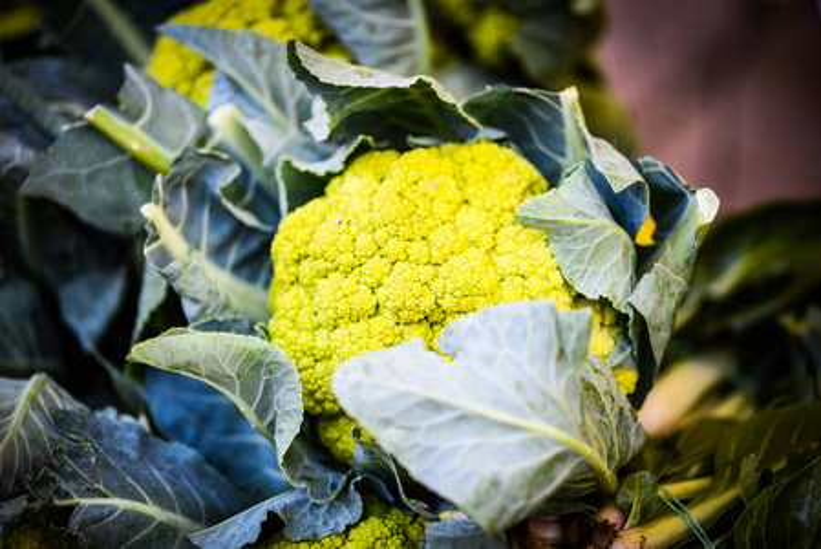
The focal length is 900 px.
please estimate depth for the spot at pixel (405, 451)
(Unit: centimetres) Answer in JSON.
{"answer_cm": 34.0}
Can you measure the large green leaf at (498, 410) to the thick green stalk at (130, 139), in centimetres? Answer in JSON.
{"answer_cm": 24.6}
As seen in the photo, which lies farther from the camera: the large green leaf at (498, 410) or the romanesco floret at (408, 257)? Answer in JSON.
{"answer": "romanesco floret"}
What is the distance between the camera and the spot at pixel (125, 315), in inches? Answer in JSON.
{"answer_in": 20.8}
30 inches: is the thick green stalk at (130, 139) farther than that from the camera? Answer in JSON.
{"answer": false}
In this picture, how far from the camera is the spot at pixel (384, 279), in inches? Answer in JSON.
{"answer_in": 16.5}
